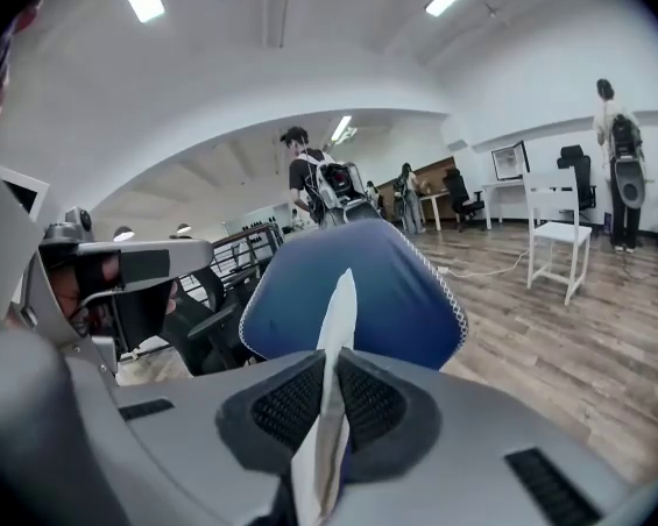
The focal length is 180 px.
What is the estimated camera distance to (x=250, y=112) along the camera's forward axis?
1215mm

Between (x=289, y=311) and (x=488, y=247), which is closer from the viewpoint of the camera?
(x=289, y=311)

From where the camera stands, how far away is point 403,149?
3.017 meters

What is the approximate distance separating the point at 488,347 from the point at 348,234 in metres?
0.808

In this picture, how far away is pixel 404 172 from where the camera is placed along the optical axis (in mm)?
2677

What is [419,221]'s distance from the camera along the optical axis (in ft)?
9.064

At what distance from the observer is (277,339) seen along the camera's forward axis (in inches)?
11.01

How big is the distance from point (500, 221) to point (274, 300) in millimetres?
3188

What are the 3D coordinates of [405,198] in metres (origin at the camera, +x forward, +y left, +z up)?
(2.710, -1.286, 1.100)

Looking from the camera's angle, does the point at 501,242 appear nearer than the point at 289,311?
No

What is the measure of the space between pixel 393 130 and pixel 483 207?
2399 mm

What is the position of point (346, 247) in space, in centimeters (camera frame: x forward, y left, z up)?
(26.8, -2.7, 2.4)

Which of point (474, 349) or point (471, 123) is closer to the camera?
point (474, 349)

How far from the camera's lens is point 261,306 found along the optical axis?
0.956 feet

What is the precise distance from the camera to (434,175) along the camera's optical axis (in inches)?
105.91

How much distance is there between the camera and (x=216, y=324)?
0.468m

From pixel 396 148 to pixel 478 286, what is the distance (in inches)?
134.52
